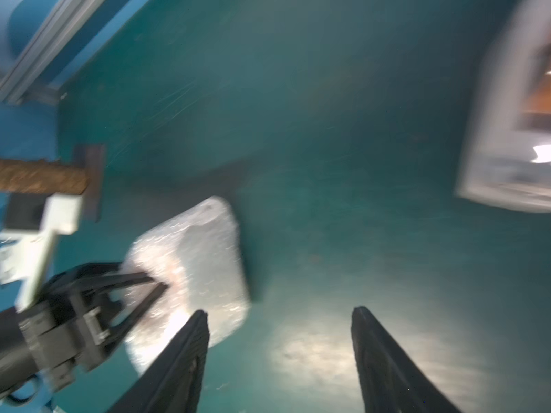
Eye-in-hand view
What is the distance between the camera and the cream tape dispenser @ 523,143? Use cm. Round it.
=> 14 centimetres
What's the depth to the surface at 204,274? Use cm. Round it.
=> 22 centimetres
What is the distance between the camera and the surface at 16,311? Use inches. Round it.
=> 7 inches
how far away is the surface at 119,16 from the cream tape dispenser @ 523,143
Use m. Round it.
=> 0.63 metres
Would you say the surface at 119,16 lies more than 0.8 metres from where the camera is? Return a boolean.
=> false
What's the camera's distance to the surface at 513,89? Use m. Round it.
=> 0.13 metres
